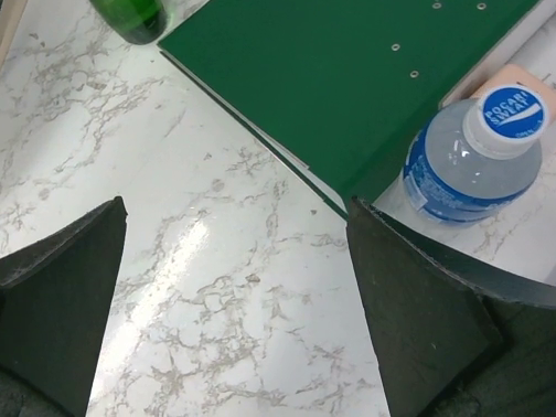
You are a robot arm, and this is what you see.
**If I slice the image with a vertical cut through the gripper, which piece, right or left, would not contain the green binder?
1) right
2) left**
2)

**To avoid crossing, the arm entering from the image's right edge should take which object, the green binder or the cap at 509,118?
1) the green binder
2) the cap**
2)

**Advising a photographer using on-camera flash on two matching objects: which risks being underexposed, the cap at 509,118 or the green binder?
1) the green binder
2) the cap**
1)

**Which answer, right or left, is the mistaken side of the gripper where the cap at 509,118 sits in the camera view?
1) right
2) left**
2)

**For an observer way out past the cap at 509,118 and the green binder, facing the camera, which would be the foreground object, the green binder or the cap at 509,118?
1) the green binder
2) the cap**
1)

